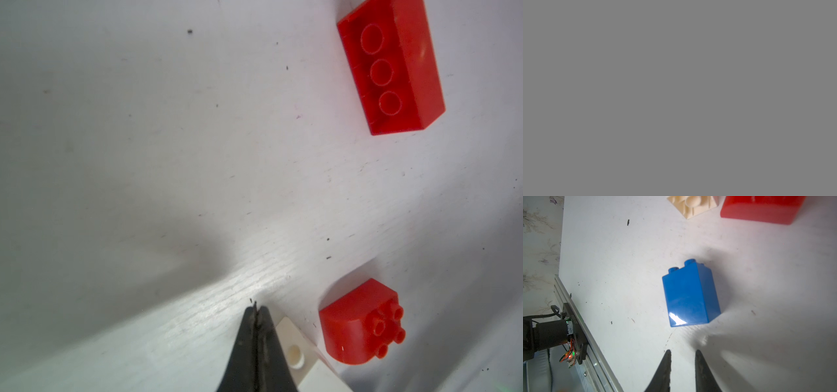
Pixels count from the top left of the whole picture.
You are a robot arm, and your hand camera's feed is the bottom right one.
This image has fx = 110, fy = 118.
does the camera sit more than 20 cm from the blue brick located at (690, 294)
No

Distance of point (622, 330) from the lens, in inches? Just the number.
7.1

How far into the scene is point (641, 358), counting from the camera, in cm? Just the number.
15.4

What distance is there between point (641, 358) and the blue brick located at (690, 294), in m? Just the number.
0.130

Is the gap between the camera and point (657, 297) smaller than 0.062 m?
No

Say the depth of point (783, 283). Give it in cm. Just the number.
7.1

